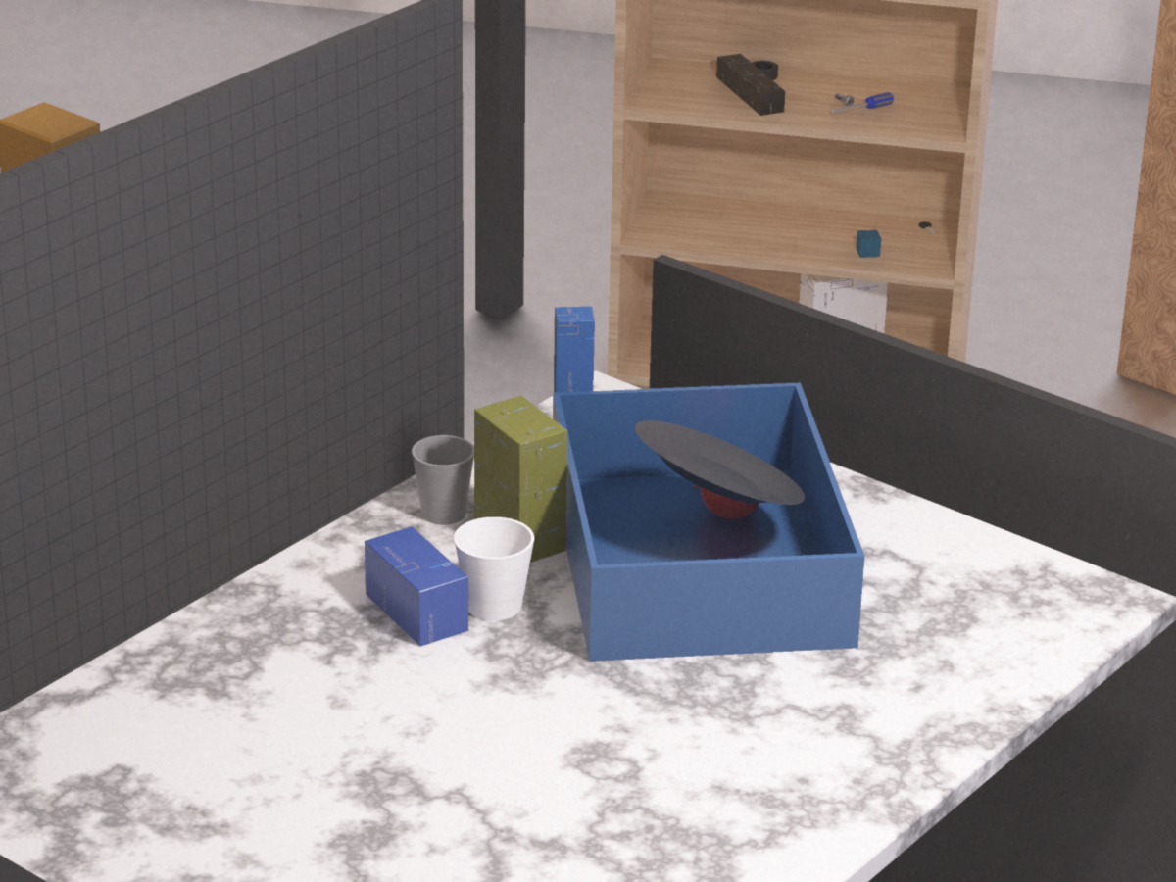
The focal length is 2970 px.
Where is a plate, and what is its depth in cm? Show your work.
Pixel: (718, 465)
Opposite edges: (636, 431), (801, 502)
Size in pixels = sqrt((801 - 636)^2 + (502 - 431)^2) = 180 px
Physical size ≈ 20.5 cm
Depth = focal length * physical size / size in pixels = 2970 * 20.5 / 180 = 338.2 cm
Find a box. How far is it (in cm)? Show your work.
Pixel: (416, 586)
Opposite edges: (369, 540), (465, 631)
Size in pixels = sqrt((465 - 369)^2 + (631 - 540)^2) = 132 px
Physical size ≈ 15.2 cm
Depth = focal length * physical size / size in pixels = 2970 * 15.2 / 132 = 342.0 cm
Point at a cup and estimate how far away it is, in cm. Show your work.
Pixel: (494, 564)
Opposite edges: (493, 517), (493, 619)
Size in pixels = 619 - 517 = 102 px
Physical size ≈ 11.7 cm
Depth = focal length * physical size / size in pixels = 2970 * 11.7 / 102 = 340.7 cm
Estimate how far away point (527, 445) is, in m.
3.36
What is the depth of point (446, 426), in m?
4.04
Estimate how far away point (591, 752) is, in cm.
311.2
